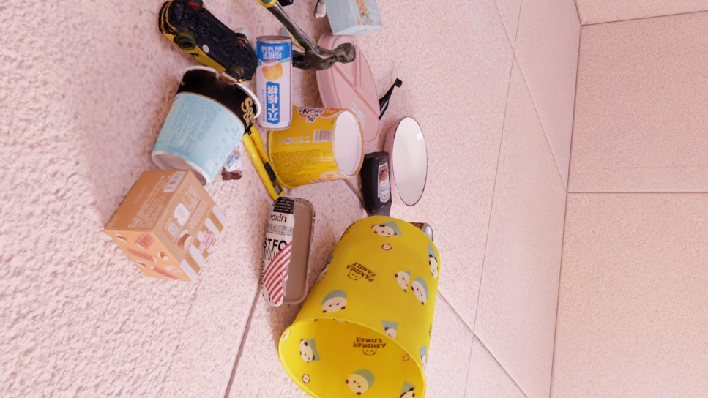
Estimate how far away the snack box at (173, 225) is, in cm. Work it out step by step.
Opposite edges: (197, 178), (136, 266)
Physical size ≈ 12.6 cm
Apparent size = √((197 − 136)² + (266 − 178)²) = 107 px
Focal length ≈ 670 px
Depth = focal length × physical size / apparent size = 670 × 12.6 / 107 = 78.9 cm
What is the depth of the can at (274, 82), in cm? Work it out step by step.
Opposite edges: (274, 35), (273, 130)
Physical size ≈ 13.9 cm
Apparent size = √((274 − 273)² + (130 − 35)²) = 95 px
Depth = focal length × physical size / apparent size = 670 × 13.9 / 95 = 98.0 cm
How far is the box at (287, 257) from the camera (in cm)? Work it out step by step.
Opposite edges: (288, 196), (278, 306)
Physical size ≈ 16.7 cm
Apparent size = √((288 − 278)² + (306 − 196)²) = 110 px
Depth = focal length × physical size / apparent size = 670 × 16.7 / 110 = 101.7 cm
